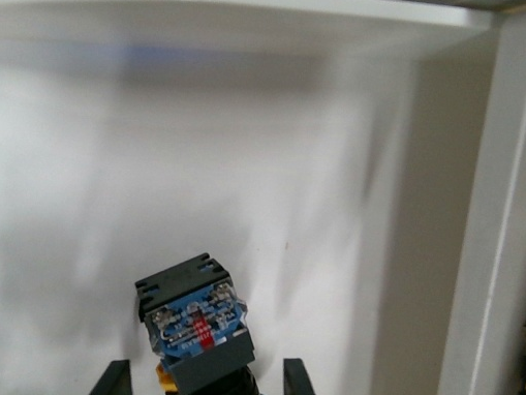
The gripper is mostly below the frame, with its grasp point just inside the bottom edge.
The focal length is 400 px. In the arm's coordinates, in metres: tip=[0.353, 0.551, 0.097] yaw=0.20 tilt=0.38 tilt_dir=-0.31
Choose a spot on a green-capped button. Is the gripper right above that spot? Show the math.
Green-capped button: at (207, 365)
Going straight down, the gripper lands at: (206, 376)
Gap right in the picture ≈ -0.002 m
Gap up in the picture ≈ 0.013 m
Picture right, in the arm's axes = (cos(yaw), sin(yaw)) = (cos(0.20), sin(0.20)) = (0.980, 0.199)
Picture up, in the arm's axes = (-sin(yaw), cos(yaw)) = (-0.199, 0.980)
Move = gap right × picture right + gap up × picture up = -0.002 × (0.980, 0.199) + 0.013 × (-0.199, 0.980) = (-0.005, 0.012) m
New position = tip + move = (0.353, 0.551) + (-0.005, 0.012) = (0.348, 0.563) m
Distance to move = √((-0.005)² + 0.012²) = 0.013 m
Lined up (within 0.02 m)? 0.013 < 0.02, so yes
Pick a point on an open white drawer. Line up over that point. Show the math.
Open white drawer: at (34, 188)
Going straight down, the gripper lands at: (206, 376)
Gap right in the picture ≈ -0.055 m
Gap up in the picture ≈ 0.077 m
Picture right, in the arm's axes = (cos(yaw), sin(yaw)) = (cos(0.20), sin(0.20)) = (0.980, 0.199)
Picture up, in the arm's axes = (-sin(yaw), cos(yaw)) = (-0.199, 0.980)
Move = gap right × picture right + gap up × picture up = -0.055 × (0.980, 0.199) + 0.077 × (-0.199, 0.980) = (-0.069, 0.065) m
New position = tip + move = (0.353, 0.551) + (-0.069, 0.065) = (0.284, 0.616) m
Distance to move = √((-0.069)² + 0.065²) = 0.095 m
Lined up to begin with (within 0.02 m)? 0.095 ≥ 0.02, so no
